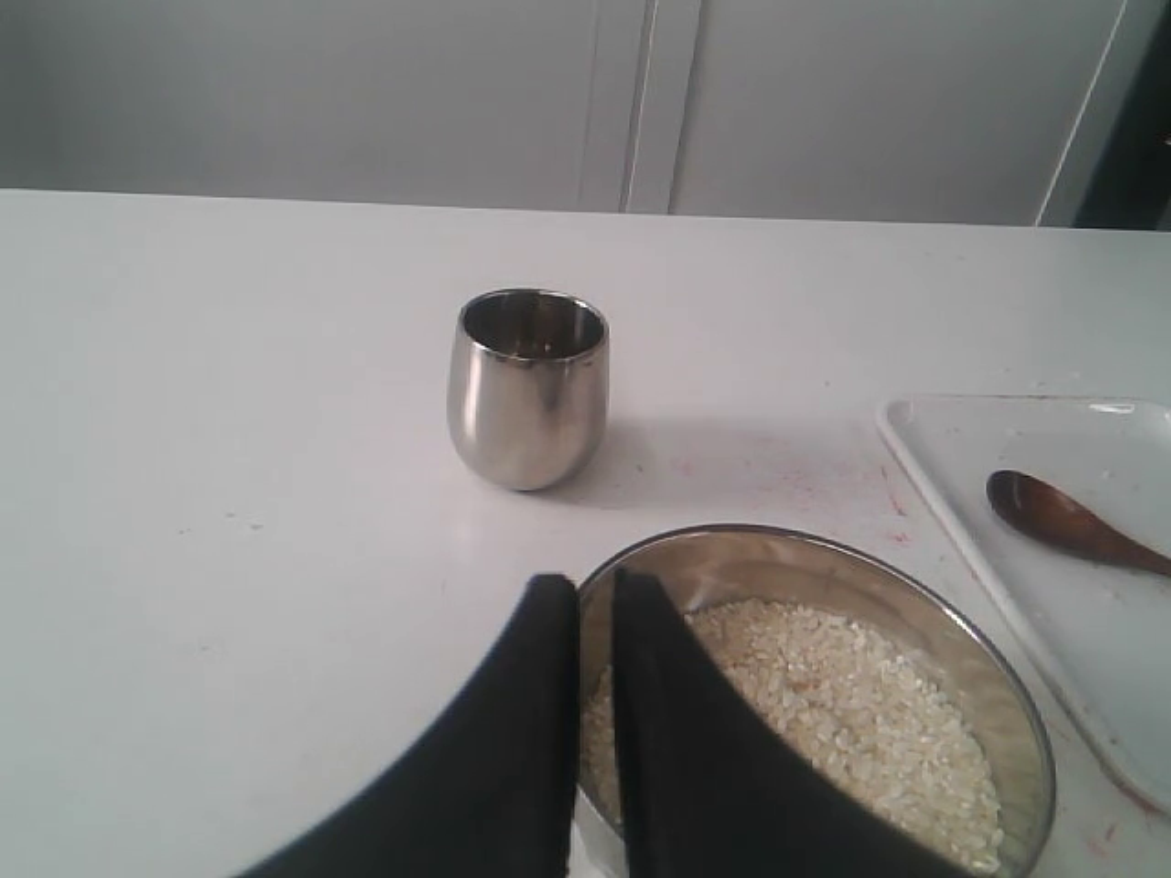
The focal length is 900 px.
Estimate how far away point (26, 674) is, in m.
0.354
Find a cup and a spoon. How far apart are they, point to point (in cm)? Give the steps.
Cup: pixel (526, 388), depth ≈ 42.3 cm
Spoon: pixel (1071, 522), depth ≈ 47.0 cm
Gap across the image ≈ 28.7 cm
Depth gap = 47.0 - 42.3 = 4.7 cm
Total distance = √(gap across the image² + depth gap²) = √(28.7² + 4.7²) = 29.1 cm
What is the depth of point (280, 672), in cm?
36.4
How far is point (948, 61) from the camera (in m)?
1.046
